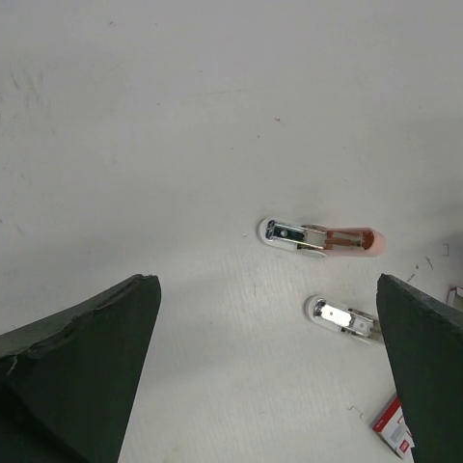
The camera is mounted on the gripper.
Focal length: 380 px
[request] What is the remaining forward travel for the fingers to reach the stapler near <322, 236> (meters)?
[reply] Something like 0.139 meters.
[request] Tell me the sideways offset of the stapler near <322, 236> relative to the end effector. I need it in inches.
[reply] From here, 2.0 inches right.
